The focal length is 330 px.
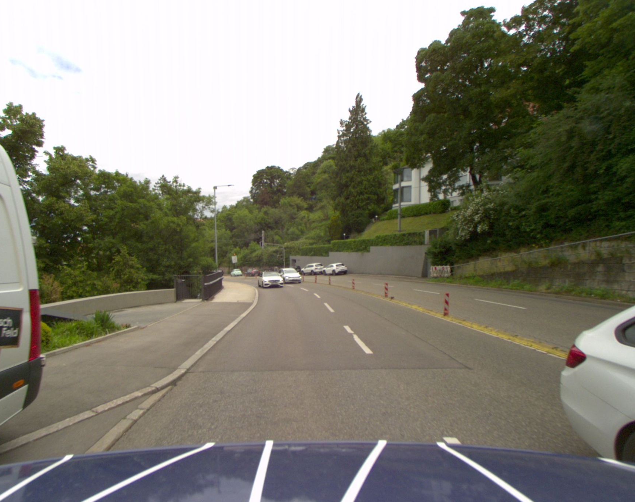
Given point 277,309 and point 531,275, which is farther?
point 531,275

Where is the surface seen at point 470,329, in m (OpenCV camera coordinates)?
(3.72, 2.01, 8.91)

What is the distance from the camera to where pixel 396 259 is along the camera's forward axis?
36.2m

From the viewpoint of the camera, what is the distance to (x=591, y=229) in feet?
56.3

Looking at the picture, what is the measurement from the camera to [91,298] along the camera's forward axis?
14.2m

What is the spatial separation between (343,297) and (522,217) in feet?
35.5

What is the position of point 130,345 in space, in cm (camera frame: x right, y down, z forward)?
(-424, 212, 685)

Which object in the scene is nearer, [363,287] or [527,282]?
[527,282]

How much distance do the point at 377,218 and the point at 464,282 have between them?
4187 cm

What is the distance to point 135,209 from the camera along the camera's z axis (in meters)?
20.8

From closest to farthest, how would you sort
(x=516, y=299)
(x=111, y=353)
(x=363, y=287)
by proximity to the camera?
(x=111, y=353)
(x=516, y=299)
(x=363, y=287)

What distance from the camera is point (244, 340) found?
307 inches

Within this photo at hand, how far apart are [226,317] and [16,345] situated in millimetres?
9394

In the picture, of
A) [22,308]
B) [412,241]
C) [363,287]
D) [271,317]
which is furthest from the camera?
[412,241]

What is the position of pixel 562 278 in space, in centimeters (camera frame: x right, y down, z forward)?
(1015, 124, 1584)

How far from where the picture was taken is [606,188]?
1680 cm

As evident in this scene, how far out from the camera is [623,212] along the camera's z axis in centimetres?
1520

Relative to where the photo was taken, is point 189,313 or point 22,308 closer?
point 22,308

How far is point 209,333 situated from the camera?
8413mm

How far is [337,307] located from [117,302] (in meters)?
9.56

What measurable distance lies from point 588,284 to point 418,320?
26.9 feet

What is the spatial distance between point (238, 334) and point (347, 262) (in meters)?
38.4

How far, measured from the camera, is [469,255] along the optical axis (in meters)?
25.7
